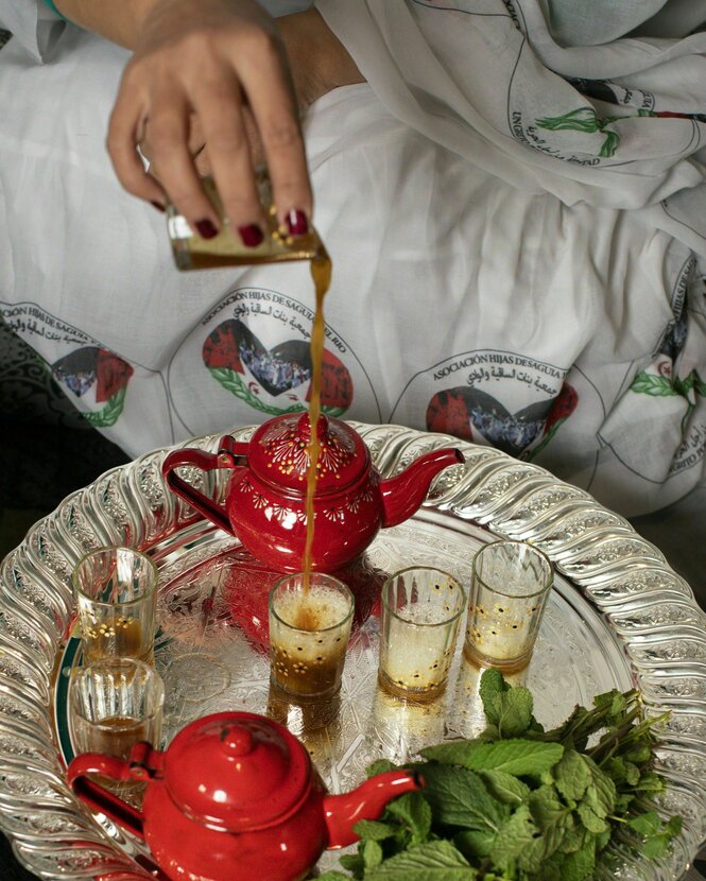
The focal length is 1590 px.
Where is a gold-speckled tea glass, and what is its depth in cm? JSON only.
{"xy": [418, 632], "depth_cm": 103.1}
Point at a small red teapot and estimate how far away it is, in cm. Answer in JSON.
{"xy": [286, 491], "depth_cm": 107.9}
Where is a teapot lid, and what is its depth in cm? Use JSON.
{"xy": [236, 771], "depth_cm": 88.7}
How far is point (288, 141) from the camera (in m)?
0.870
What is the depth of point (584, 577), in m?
1.186
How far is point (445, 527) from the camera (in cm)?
123.0
